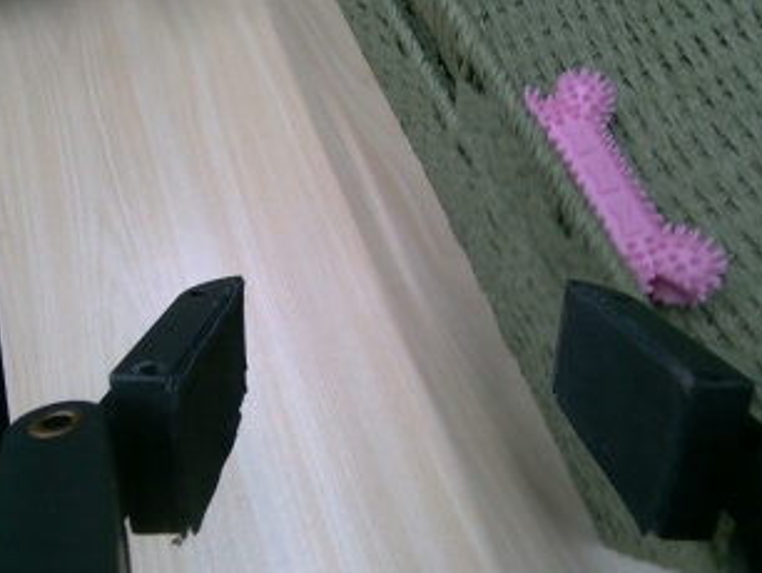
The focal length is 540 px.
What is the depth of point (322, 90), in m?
0.306
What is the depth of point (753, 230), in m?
0.236
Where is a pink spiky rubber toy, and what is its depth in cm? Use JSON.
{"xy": [676, 260], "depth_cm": 20.7}
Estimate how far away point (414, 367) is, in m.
0.243
